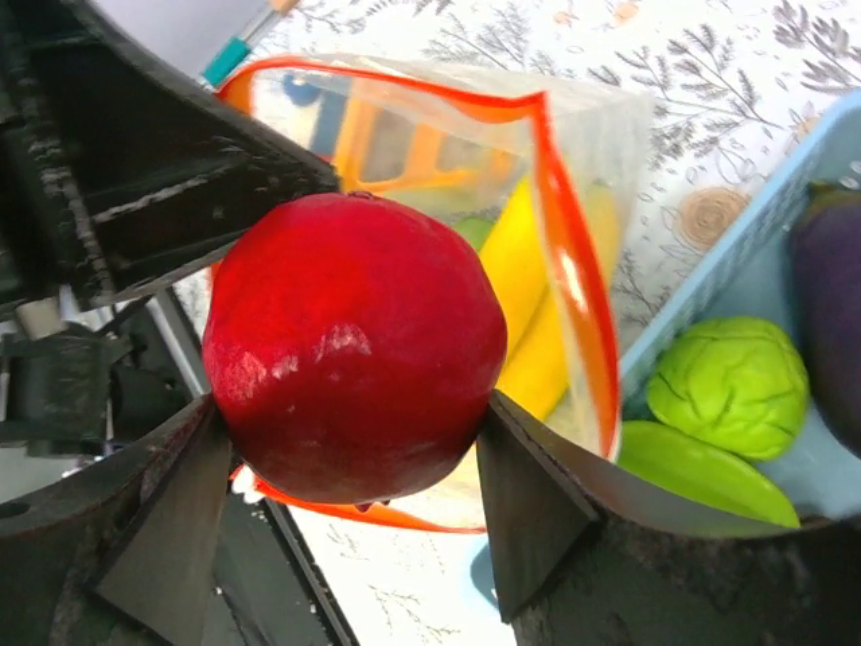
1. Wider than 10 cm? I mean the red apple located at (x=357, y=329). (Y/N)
N
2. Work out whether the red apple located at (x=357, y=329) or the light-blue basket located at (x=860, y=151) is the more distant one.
light-blue basket
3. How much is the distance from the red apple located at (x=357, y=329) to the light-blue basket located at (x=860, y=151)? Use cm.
28.7
